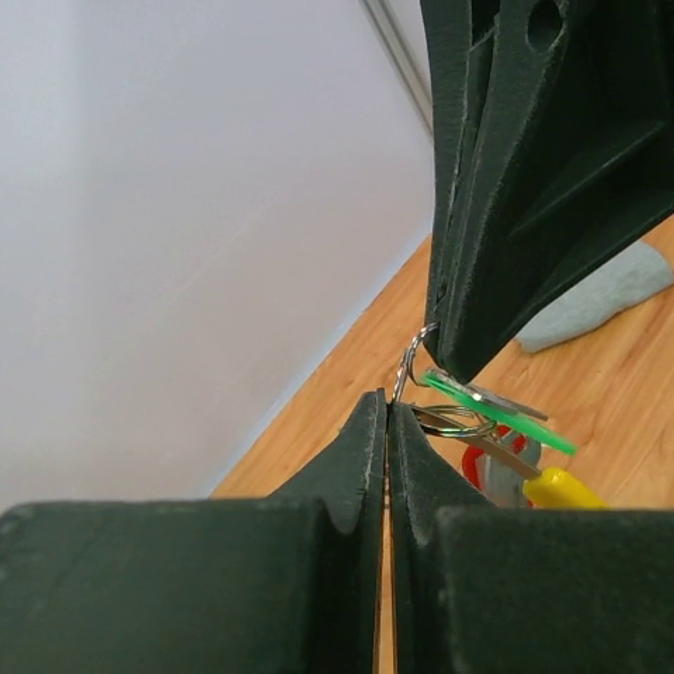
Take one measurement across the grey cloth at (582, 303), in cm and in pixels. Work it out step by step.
Real size ≈ 19.2 cm
Edge pixels: (519, 340), (664, 257)
Size in the image = sqrt((664 - 519)^2 + (340 - 257)^2) = 167 px
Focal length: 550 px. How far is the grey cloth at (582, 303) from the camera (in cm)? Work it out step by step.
Distance from the camera = focal length * real size / size in the image = 550 * 19.2 / 167 = 63.2 cm
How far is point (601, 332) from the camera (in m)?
0.642
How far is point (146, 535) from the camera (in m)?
0.033
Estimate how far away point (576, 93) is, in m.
0.127
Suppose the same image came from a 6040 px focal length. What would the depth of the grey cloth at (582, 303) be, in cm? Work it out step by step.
Distance from the camera = focal length * real size / size in the image = 6040 * 19.2 / 167 = 694.4 cm
